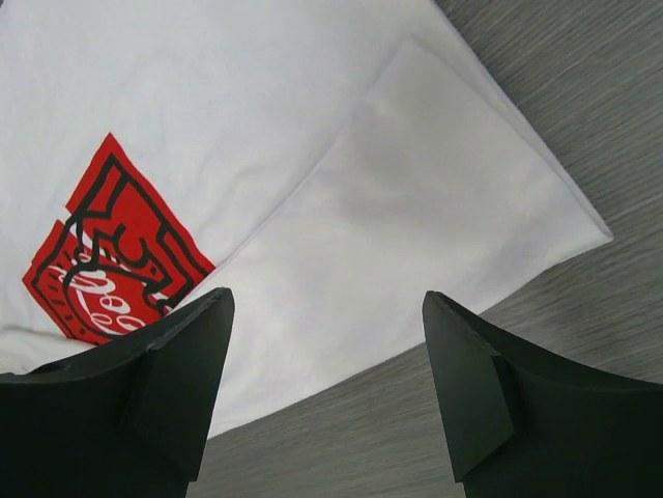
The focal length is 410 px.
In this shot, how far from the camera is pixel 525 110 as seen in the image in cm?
18.7

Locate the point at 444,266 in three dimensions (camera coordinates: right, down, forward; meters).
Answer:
(0.063, 0.010, 0.229)

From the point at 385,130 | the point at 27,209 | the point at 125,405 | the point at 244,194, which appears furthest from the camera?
the point at 27,209

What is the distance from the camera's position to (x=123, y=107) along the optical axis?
0.936 feet

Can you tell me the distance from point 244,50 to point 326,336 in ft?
0.616

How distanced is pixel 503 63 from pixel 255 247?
18.4 centimetres

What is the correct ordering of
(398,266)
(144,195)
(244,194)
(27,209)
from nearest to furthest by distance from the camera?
(398,266) → (244,194) → (144,195) → (27,209)

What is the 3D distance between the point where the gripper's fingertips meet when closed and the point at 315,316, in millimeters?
135

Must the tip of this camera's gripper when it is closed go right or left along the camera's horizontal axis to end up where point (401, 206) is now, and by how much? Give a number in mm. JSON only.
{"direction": "right", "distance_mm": 41}

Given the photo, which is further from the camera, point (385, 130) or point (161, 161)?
point (161, 161)

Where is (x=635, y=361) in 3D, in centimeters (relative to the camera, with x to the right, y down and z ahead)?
(15.7, 5.8, 20.8)

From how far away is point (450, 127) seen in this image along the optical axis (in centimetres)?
20.0

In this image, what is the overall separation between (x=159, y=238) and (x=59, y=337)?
23.6 cm

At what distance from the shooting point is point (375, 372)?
28.2 cm

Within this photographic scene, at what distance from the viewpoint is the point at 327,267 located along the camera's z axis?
0.859 feet

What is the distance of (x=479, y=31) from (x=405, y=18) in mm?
35

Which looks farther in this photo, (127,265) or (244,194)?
(127,265)

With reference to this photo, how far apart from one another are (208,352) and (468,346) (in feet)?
0.246

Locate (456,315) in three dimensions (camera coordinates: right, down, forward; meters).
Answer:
(0.035, 0.019, 0.114)

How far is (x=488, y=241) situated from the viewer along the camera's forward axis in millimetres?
211

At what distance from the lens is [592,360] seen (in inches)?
8.54

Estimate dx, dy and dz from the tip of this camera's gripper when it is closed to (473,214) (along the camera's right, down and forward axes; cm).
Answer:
(7.6, -3.6, 6.0)

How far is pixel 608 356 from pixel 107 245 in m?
0.374

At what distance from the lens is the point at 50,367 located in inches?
3.02

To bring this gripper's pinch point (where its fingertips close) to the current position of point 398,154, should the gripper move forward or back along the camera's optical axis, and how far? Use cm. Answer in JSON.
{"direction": "forward", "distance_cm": 6.6}

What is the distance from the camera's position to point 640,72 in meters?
0.165
